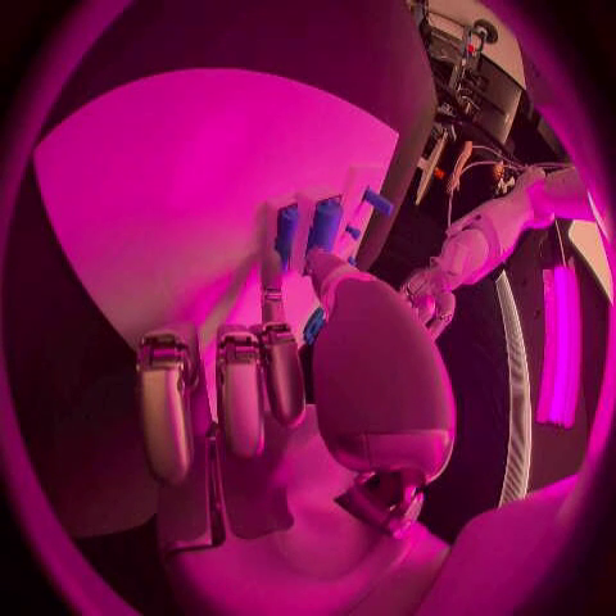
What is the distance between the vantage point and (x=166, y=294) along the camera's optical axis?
0.08m

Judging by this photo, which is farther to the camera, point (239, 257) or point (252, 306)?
point (252, 306)

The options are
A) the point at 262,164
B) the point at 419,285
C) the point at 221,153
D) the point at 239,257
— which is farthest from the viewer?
the point at 419,285

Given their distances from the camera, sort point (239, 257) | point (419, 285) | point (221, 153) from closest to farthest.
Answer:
point (221, 153), point (239, 257), point (419, 285)

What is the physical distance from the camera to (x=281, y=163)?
102mm

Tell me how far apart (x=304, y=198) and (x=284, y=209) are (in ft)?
0.07

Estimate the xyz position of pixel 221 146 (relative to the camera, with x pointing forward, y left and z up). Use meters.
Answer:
(0.067, 0.041, 0.064)

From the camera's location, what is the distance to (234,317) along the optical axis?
15.0cm

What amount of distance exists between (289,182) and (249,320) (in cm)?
11.0

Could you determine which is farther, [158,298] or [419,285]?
[419,285]

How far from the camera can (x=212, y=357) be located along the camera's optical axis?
15.0cm

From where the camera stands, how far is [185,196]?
67 millimetres

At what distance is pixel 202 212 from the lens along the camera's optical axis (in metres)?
0.08

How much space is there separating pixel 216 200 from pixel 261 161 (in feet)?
0.11

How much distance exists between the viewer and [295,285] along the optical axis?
215mm

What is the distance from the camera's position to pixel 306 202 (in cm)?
12.2

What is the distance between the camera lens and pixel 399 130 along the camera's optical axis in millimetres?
212

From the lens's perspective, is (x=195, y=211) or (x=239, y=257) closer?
(x=195, y=211)

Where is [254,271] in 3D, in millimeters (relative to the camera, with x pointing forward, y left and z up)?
(141, 41, 24)

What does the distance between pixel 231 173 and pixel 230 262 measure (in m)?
0.05

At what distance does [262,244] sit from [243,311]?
5.4cm

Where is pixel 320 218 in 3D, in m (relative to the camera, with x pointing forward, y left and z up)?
(0.132, -0.013, 0.056)

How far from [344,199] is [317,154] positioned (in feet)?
0.24
